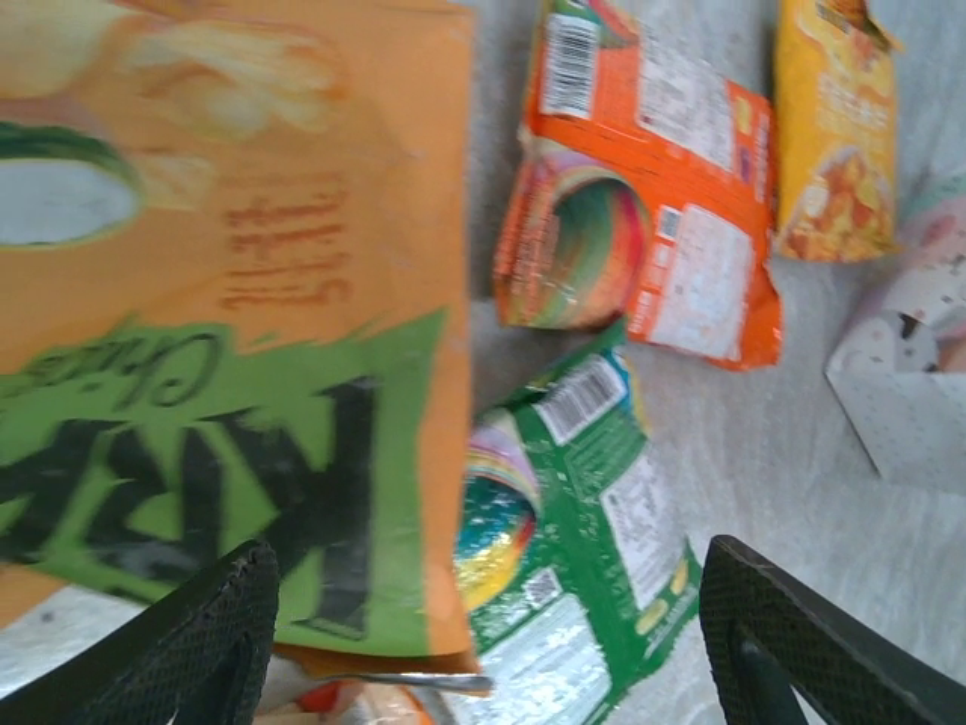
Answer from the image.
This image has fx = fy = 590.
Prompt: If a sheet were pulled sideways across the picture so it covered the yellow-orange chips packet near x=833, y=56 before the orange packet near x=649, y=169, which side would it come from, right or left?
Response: right

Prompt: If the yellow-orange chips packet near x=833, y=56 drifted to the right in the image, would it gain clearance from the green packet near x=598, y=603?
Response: yes

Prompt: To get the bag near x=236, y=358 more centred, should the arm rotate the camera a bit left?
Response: yes

